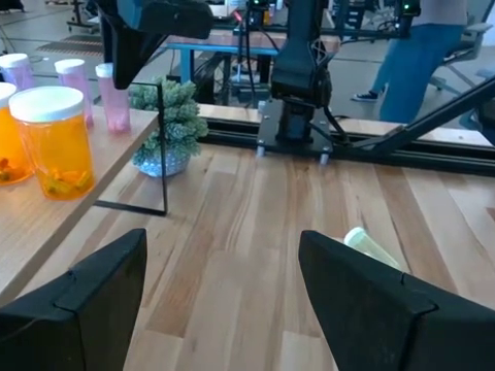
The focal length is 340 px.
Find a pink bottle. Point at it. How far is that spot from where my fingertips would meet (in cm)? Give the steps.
Where the fingertips would meet: pixel (230, 246), depth ≈ 11.0 cm
Pink bottle: pixel (116, 97), depth ≈ 31.0 cm
Forward = object depth - fingertip depth = 31.0 - 11.0 = 20.0 cm
Right of the fingertips ≈ -8.7 cm
Down from the fingertips ≈ -10.4 cm
Straight-line distance = √(forward² + right² + down²) = √(20.0² + (-8.7)² + (-10.4)²) = 24.2 cm
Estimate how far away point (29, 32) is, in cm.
469.7
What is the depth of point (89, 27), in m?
5.086
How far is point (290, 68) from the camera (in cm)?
51.9
